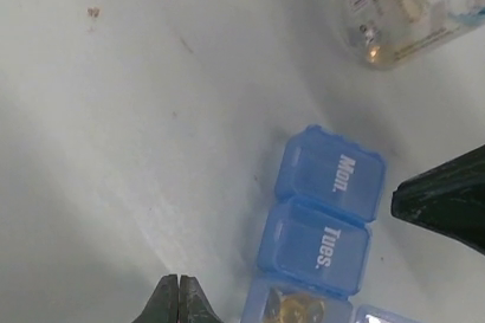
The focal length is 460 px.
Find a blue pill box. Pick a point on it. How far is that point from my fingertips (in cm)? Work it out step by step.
Where the fingertips would meet: pixel (178, 274), depth ≈ 14.9 cm
Blue pill box: pixel (325, 168), depth ≈ 17.1 cm
Forward = object depth - fingertip depth = 17.1 - 14.9 = 2.2 cm
Right of the fingertips ≈ 5.4 cm
Down from the fingertips ≈ -3.6 cm
Straight-line distance = sqrt(forward^2 + right^2 + down^2) = sqrt(2.2^2 + 5.4^2 + (-3.6)^2) = 6.9 cm
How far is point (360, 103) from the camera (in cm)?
20.8
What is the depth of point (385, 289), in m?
0.205
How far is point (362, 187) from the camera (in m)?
0.174
